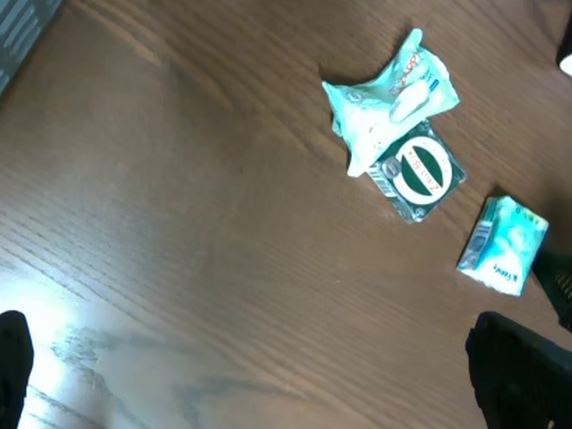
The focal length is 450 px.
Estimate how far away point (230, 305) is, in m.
0.362
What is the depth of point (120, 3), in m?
0.341
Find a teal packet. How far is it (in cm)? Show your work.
Pixel: (511, 228)
Edge pixels: (487, 284), (522, 205)
Size in pixels = √((522 - 487)² + (284 - 205)²) = 86 px
Real size ≈ 7.7 cm
Depth = focal length × real size / size in pixels = 450 × 7.7 / 86 = 40.3 cm
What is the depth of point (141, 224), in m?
0.345
